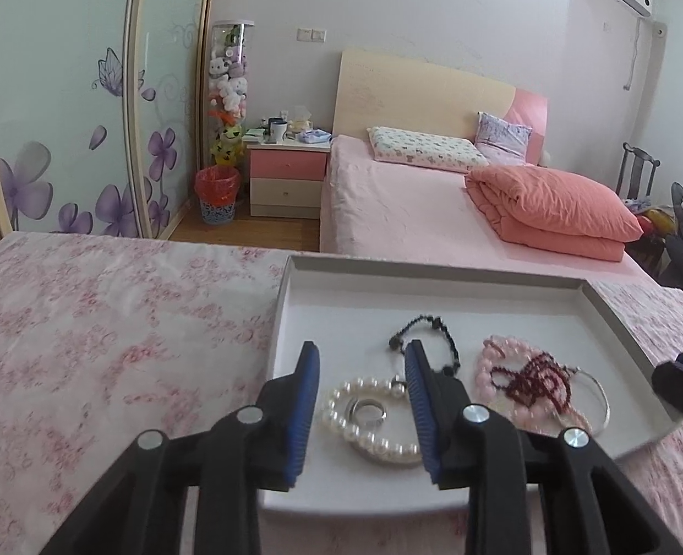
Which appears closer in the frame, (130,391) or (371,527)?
(371,527)

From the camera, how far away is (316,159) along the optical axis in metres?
1.778

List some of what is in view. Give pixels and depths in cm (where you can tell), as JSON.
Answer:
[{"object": "pearl bracelet", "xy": [364, 419]}, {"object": "silver bangle", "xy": [599, 388]}, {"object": "folded coral quilt", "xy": [551, 213], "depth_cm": 100.5}, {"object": "black bracelet", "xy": [427, 337]}, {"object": "nightstand", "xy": [286, 180], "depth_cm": 184.3}, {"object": "pink bed", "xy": [408, 207], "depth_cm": 124.0}]

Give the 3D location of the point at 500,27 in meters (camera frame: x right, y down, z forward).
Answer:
(1.023, -1.655, 1.594)

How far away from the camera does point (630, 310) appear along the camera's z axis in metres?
0.329

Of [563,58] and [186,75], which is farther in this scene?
[563,58]

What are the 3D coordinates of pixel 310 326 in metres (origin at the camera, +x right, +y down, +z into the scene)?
(-0.025, 0.038, 0.263)

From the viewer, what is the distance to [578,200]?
101.8 centimetres

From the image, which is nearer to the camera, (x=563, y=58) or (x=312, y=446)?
(x=312, y=446)

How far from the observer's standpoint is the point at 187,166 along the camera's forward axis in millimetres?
1873

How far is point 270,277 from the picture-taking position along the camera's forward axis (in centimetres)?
31.4

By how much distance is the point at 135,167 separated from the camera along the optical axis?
1228mm

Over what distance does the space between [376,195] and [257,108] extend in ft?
3.864

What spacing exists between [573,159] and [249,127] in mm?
2470

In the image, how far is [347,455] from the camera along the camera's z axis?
0.583 ft

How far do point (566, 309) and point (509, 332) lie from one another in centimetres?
10.0

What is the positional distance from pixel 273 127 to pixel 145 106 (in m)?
0.785

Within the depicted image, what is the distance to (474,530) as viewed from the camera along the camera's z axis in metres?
0.045
